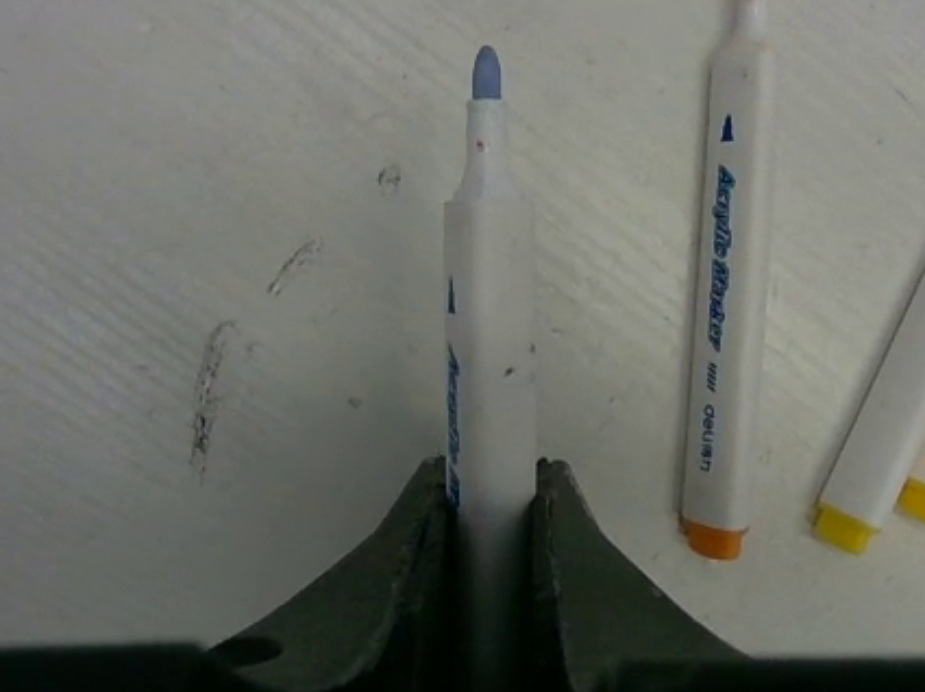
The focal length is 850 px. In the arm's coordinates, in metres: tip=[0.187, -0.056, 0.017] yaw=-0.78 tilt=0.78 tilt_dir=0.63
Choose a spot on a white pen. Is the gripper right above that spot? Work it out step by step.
White pen: pixel (488, 279)
Spot straight below the gripper: (511, 490)
Offset right in the image ≈ -0.007 m
Offset up in the image ≈ 0.035 m
Image right, in the arm's axes = (cos(yaw), sin(yaw)) = (cos(-0.78), sin(-0.78)) = (0.711, -0.703)
Image up, in the arm's axes = (-sin(yaw), cos(yaw)) = (0.703, 0.711)
Move = offset right · image right + offset up · image up = -0.007 · (0.711, -0.703) + 0.035 · (0.703, 0.711) = (0.020, 0.030) m
Goal = tip + move = (0.187, -0.056) + (0.020, 0.030) = (0.207, -0.026) m
Length of the move = √(0.020² + 0.030²) = 0.036 m
Lined up (within 0.02 m)? 0.036 ≥ 0.02, so no
